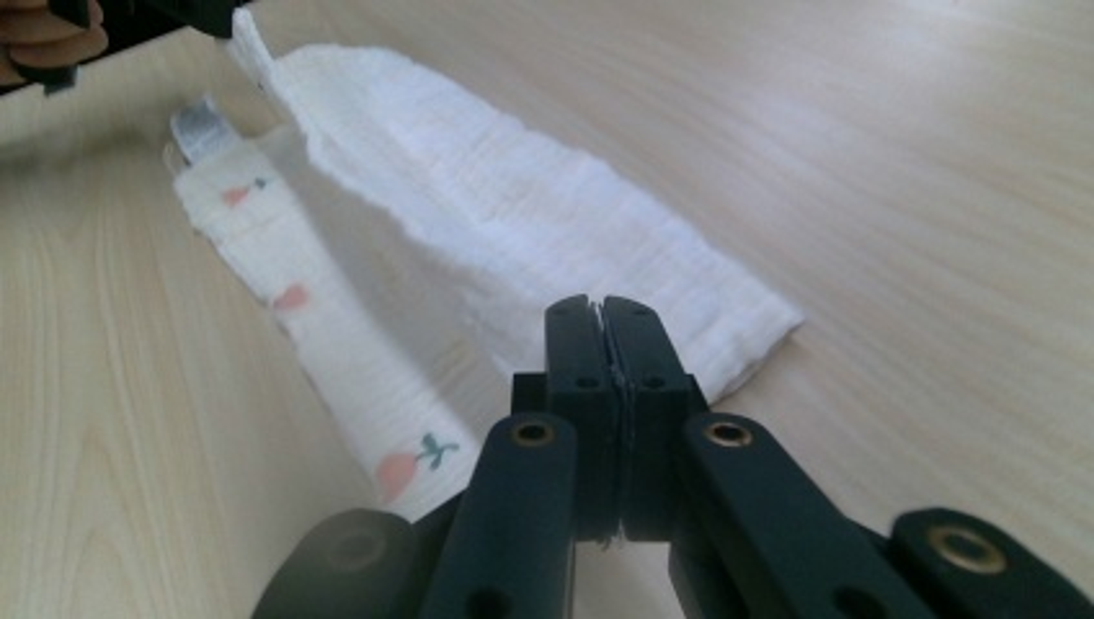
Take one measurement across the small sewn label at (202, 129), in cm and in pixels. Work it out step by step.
True size ~ 3.0 cm
Opposite edges: (179, 141), (225, 118)
Apparent size = sqrt((225 - 179)**2 + (141 - 118)**2) = 51 px
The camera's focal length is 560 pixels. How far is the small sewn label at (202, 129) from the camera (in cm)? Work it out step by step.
Distance from the camera = focal length * true size / apparent size = 560 * 3.0 / 51 = 32.9 cm
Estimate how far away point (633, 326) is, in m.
0.094
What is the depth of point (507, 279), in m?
0.201
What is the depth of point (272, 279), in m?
0.241
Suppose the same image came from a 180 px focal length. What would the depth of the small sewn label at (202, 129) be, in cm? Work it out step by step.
Distance from the camera = focal length * true size / apparent size = 180 * 3.0 / 51 = 10.6 cm
